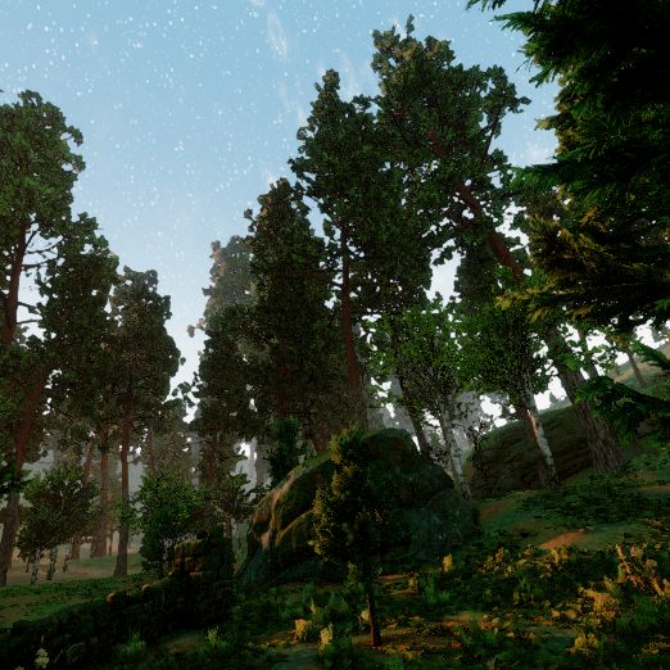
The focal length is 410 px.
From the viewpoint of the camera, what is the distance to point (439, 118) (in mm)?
39521

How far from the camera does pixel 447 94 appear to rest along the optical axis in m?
37.6

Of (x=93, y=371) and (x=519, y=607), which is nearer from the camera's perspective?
(x=519, y=607)

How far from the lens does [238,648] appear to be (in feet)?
24.7

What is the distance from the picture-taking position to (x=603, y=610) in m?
6.78

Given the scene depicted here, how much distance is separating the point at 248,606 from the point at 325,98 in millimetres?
46227

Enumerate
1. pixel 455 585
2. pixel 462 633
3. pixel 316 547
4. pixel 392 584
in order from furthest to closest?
pixel 392 584
pixel 455 585
pixel 316 547
pixel 462 633

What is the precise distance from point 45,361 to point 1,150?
26.4 m

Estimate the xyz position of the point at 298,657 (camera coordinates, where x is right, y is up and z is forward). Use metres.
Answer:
(-0.60, -5.30, 6.44)

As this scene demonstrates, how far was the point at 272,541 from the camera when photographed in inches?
579

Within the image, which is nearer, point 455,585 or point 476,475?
point 455,585

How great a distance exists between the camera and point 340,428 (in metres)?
64.7

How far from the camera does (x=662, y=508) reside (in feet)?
39.4

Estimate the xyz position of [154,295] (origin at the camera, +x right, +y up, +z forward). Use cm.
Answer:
(-2147, 453, 4880)

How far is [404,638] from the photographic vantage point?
6.73 metres

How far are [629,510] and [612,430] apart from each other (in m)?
30.0

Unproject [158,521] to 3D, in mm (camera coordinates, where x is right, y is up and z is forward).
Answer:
(-8475, -8990, 19098)

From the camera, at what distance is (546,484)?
37.5 m

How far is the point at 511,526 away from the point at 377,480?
8.57 m

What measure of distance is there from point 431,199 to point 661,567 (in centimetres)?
2656

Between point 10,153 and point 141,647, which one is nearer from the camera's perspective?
point 141,647

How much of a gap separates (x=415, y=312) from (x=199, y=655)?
1112 inches

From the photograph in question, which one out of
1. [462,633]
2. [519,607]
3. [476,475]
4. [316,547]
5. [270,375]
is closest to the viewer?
[462,633]
